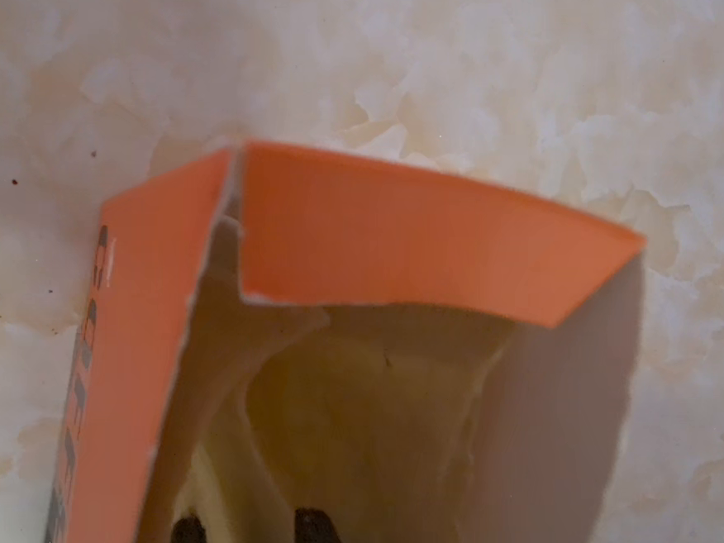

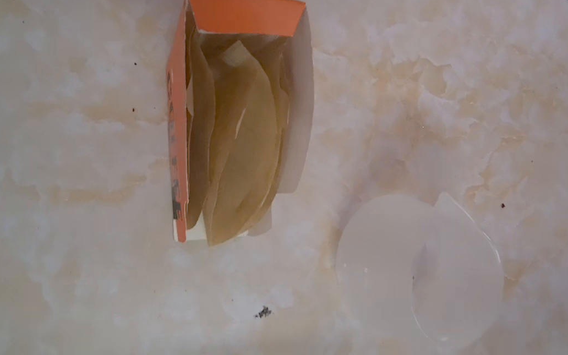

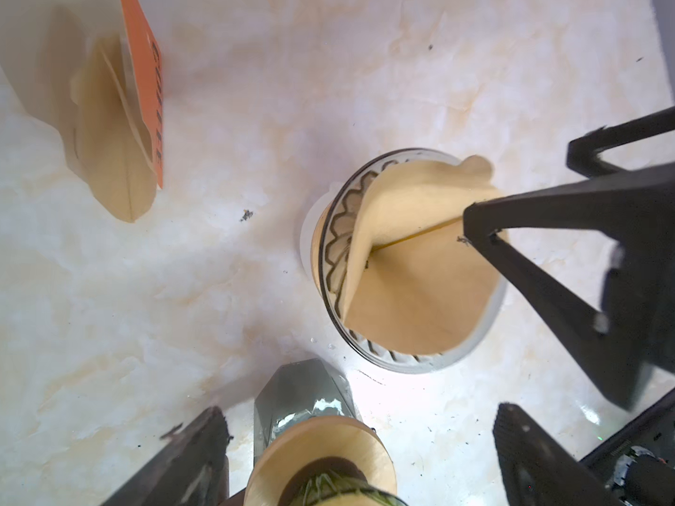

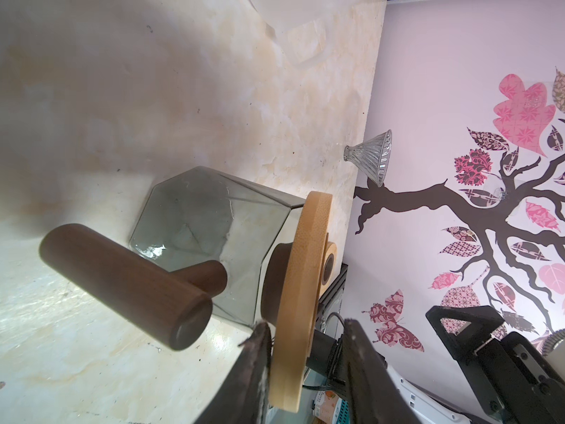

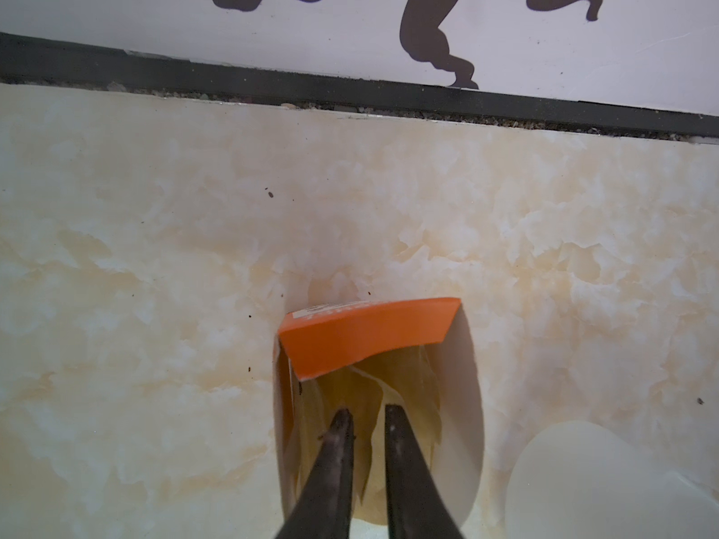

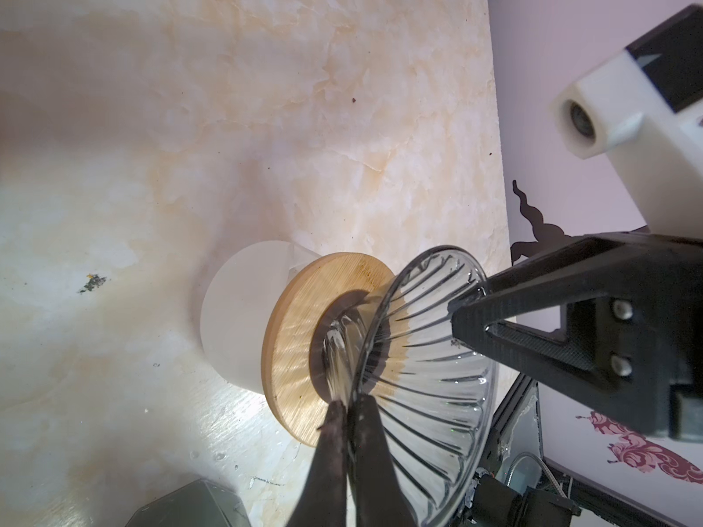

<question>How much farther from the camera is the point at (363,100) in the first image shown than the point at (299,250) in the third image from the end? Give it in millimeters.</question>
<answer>91 mm.</answer>
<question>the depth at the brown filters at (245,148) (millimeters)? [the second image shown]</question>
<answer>184 mm.</answer>
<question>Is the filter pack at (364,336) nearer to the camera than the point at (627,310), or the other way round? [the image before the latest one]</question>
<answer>The filter pack at (364,336).</answer>
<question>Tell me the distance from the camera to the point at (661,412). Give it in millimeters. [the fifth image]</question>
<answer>224 mm.</answer>
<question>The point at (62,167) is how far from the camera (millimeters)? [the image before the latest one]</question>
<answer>178 mm.</answer>
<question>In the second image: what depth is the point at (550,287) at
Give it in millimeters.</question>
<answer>369 mm.</answer>
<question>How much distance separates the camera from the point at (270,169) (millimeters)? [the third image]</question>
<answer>296 mm.</answer>
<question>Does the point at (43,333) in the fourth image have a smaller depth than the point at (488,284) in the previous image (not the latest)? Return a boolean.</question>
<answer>True</answer>
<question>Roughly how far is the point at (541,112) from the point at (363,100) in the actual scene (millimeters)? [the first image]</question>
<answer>76 mm.</answer>
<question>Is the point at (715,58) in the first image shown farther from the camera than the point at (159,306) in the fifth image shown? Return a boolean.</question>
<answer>True</answer>
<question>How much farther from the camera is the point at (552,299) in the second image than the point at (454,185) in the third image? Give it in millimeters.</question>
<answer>207 mm.</answer>
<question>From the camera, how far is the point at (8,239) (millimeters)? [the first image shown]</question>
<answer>131 mm.</answer>
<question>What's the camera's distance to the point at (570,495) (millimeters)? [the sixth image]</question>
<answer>685 mm.</answer>
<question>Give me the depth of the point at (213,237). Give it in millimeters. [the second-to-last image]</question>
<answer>188 mm.</answer>
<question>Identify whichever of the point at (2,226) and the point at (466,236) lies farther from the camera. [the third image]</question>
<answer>The point at (2,226).</answer>
